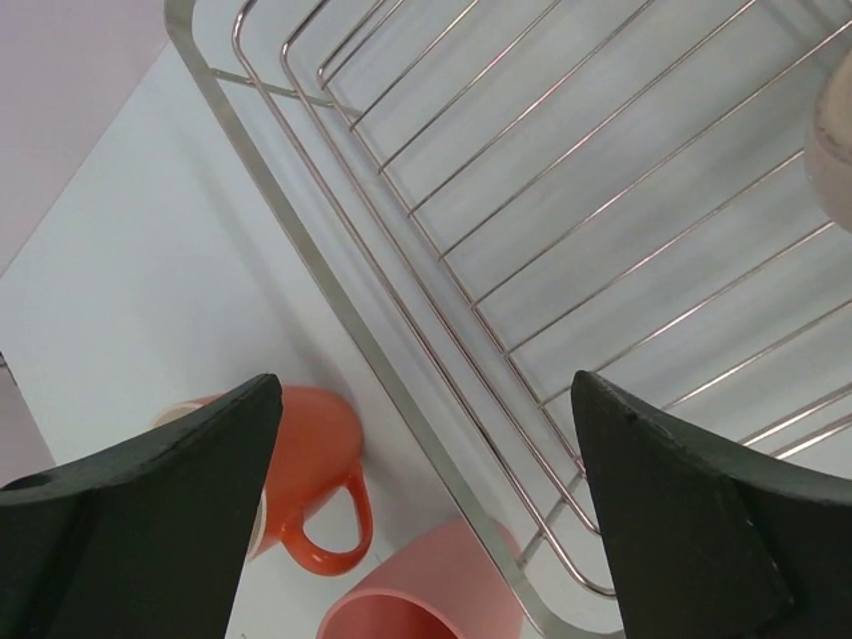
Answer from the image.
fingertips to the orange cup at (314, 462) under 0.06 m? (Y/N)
N
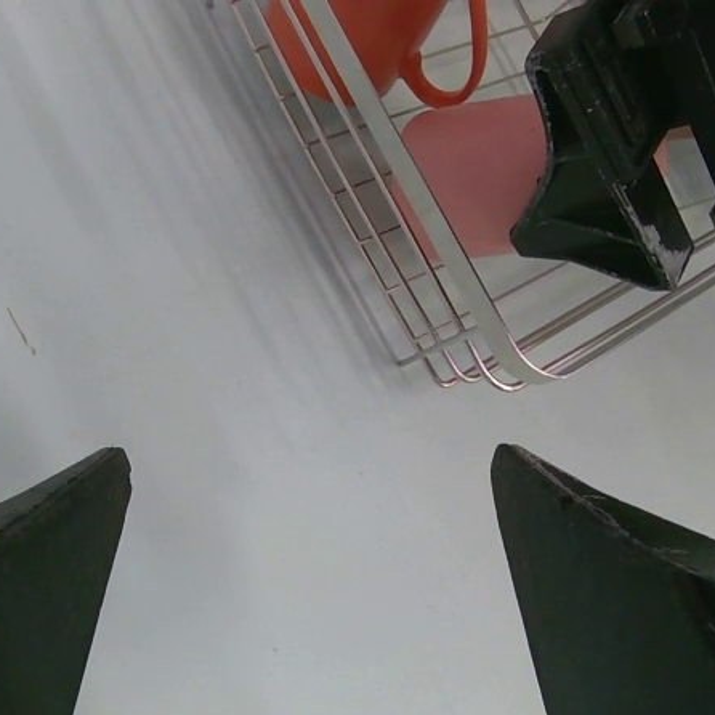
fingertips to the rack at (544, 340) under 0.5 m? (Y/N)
Y
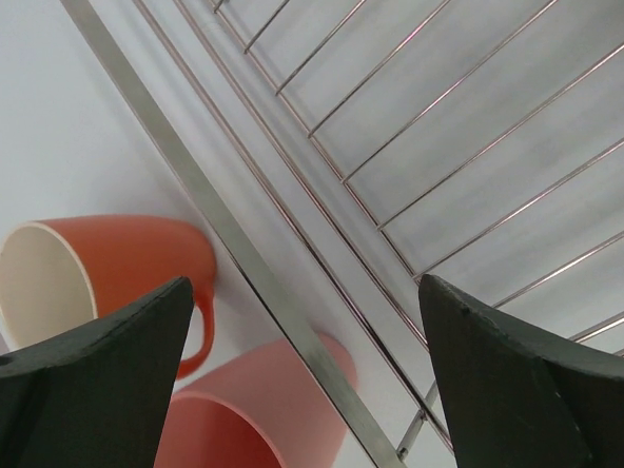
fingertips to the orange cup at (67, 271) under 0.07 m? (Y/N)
N
